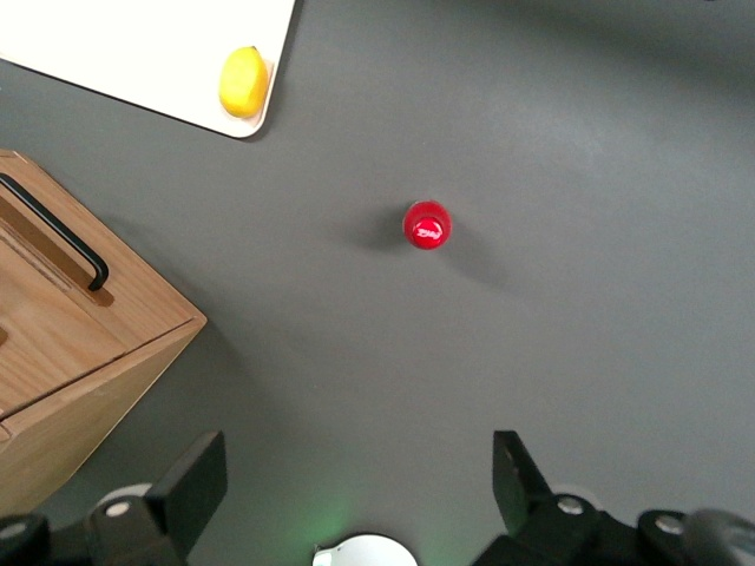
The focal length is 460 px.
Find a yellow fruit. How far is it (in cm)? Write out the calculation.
Pixel: (244, 71)
Opposite edges: (244, 47), (244, 117)
Apparent size = 117 - 47 = 70 px
Actual size ≈ 7.8 cm
Distance = focal length × actual size / apparent size = 460 × 7.8 / 70 = 51.3 cm
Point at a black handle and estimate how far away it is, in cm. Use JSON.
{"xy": [100, 268], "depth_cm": 49.8}
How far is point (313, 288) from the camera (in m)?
0.62
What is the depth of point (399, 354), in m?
0.64
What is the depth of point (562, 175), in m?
0.57
